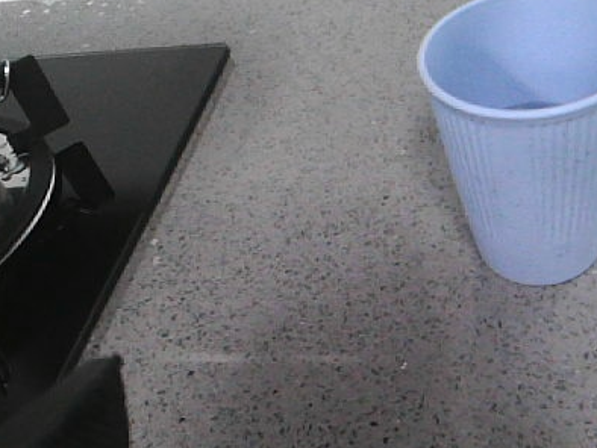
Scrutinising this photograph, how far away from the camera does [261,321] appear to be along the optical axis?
0.343 m

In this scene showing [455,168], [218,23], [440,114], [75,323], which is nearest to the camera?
[440,114]

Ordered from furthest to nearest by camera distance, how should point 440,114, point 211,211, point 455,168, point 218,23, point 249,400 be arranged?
point 218,23
point 211,211
point 249,400
point 455,168
point 440,114

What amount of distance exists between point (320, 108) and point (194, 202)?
9.6cm

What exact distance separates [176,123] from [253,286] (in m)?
0.144

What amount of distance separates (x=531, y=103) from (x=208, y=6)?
0.319 metres

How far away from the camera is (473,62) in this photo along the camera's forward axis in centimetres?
30.2

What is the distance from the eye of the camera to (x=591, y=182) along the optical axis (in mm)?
266

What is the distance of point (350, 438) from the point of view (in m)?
0.291

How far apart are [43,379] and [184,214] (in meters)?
0.110

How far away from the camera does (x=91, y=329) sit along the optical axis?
365 mm

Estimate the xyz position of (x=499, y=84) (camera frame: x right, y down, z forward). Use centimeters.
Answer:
(8.6, -6.0, 31.1)

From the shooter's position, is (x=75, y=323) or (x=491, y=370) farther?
(x=75, y=323)

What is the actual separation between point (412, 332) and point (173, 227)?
0.151 m

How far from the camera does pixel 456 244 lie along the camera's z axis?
13.56 inches

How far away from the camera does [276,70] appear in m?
0.487

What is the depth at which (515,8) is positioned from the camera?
0.292 metres

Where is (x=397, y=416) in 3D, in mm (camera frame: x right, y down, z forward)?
(39, 76, 292)

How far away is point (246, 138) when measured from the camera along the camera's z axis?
44.3cm

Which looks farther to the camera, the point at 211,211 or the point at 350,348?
the point at 211,211

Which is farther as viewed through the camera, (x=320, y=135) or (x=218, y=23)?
(x=218, y=23)

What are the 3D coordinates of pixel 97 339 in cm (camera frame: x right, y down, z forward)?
(-9.3, 5.4, 36.2)

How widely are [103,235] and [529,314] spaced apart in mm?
223
